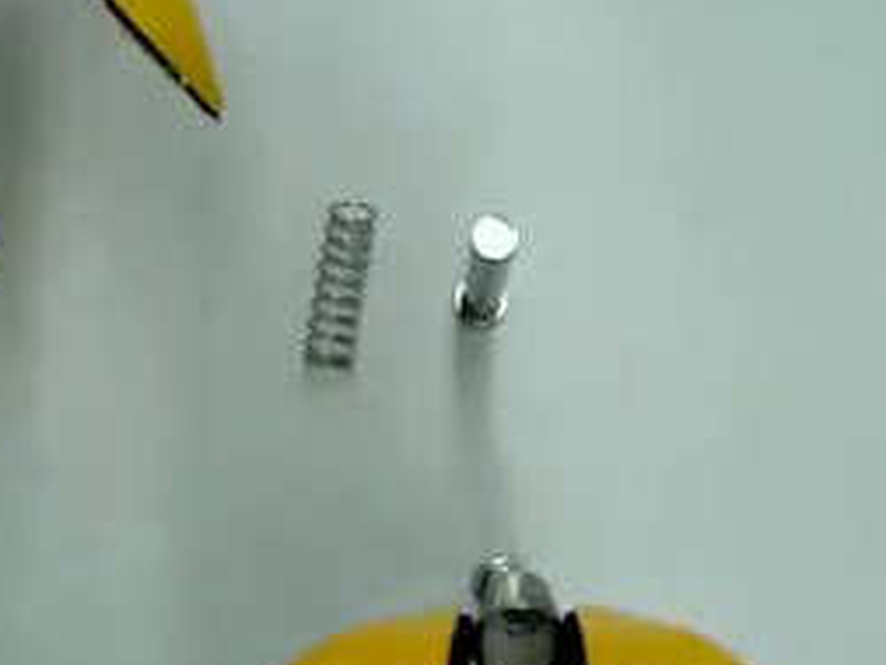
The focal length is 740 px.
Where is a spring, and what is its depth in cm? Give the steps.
Location: (348, 232)
Endpoints: (326, 365), (354, 202)
Apparent size = √((354 − 326)² + (365 − 202)²) = 165 px
True size ≈ 5.3 cm
Depth = focal length × true size ÷ apparent size = 740 × 5.3 ÷ 165 = 23.8 cm
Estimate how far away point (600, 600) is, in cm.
21.0
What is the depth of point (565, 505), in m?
0.22
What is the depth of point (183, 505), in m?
0.20
